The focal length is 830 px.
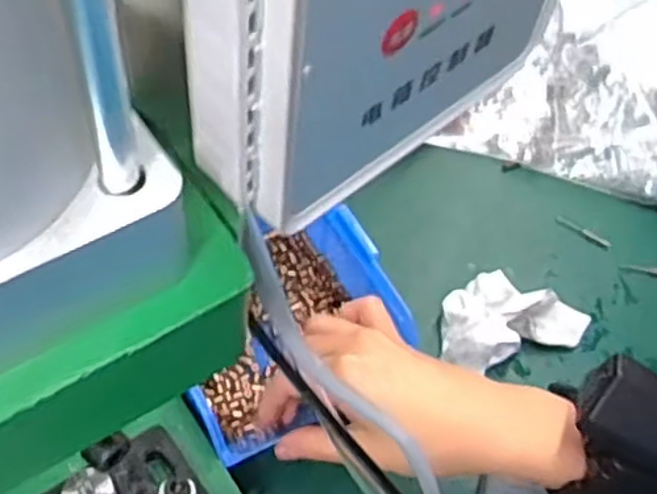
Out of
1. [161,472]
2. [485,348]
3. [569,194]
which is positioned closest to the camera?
[161,472]

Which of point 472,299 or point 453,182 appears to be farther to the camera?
point 453,182

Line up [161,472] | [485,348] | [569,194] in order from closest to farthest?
1. [161,472]
2. [485,348]
3. [569,194]

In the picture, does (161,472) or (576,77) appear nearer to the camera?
(161,472)

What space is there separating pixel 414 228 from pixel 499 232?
5.7cm

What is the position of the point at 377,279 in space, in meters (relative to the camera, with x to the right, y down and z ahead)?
(0.027, 0.018, 0.450)

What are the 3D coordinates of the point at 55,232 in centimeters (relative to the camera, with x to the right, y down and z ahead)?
(-4.6, -0.2, 14.0)

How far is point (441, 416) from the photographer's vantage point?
367 mm

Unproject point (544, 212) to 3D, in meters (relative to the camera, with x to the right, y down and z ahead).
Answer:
(0.147, -0.023, 0.563)

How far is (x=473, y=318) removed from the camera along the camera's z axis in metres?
0.485

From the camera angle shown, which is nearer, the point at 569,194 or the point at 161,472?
the point at 161,472

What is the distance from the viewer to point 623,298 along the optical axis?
52.7 centimetres

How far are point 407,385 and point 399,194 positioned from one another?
0.228 metres

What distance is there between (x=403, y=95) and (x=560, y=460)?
0.236 meters

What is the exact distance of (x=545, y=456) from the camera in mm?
358

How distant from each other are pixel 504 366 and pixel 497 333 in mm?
28

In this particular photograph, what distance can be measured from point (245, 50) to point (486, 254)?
16.80 inches

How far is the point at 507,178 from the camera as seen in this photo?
578 millimetres

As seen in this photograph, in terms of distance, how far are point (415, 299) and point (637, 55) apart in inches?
10.00

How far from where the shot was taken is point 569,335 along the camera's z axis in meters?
0.500

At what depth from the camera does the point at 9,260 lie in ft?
0.448

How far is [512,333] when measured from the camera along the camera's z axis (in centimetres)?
47.8

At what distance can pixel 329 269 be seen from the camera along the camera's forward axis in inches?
19.52
